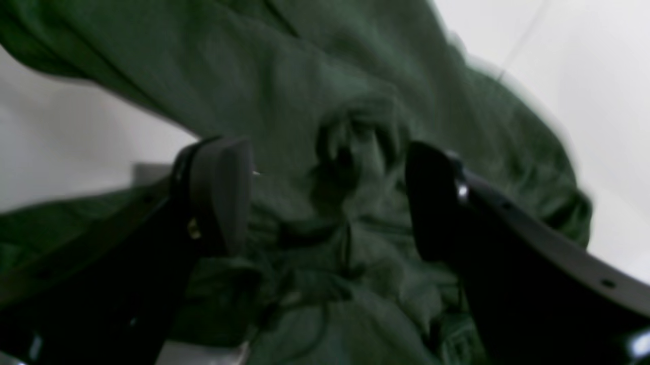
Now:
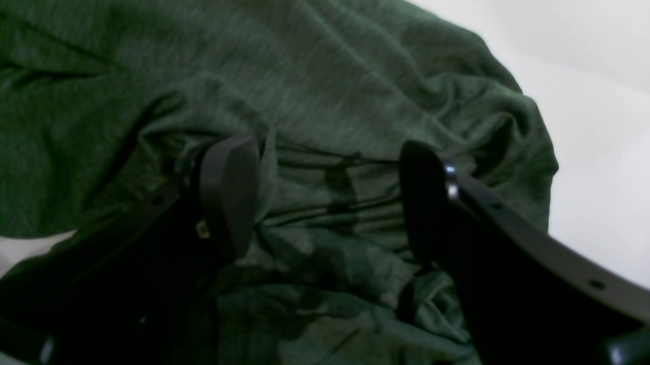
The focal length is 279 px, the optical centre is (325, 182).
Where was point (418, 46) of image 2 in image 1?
[511, 126]
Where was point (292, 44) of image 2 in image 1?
[429, 93]
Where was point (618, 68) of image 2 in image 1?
[635, 194]
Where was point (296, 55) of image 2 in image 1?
[429, 101]
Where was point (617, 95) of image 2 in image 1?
[629, 215]
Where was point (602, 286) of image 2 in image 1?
on the gripper
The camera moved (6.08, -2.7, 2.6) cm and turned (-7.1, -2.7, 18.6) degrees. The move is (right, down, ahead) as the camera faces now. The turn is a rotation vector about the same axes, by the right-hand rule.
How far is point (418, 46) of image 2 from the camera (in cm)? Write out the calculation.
Same point in image 1: (511, 126)
Lens distortion: small
With the camera's turn undone = (511, 126) rotated by (7.1, 2.7, -18.6) degrees = (504, 23)
Disparity in x = 504 - 418 = 86 px
Pixels from centre = 504 - 325 = 179 px
Depth = (focal length · move right - pixels from centre · move ahead) / disparity = (279 · 6.08 - 179 · 2.6) / 86 = (1696.32 - 465.4) / 86 = 1230.92 / 86 = 14.3 cm
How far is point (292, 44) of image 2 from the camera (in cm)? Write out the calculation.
Same point in image 1: (429, 93)
Lens distortion: small
With the camera's turn undone = (429, 93) rotated by (7.1, 2.7, -18.6) degrees = (408, 18)
Disparity in x = 408 - 292 = 116 px
Pixels from centre = 408 - 325 = 83 px
Depth = (focal length · move right - pixels from centre · move ahead) / disparity = (279 · 6.08 - 83 · 2.6) / 116 = (1696.32 - 215.8) / 116 = 1480.52 / 116 = 12.8 cm
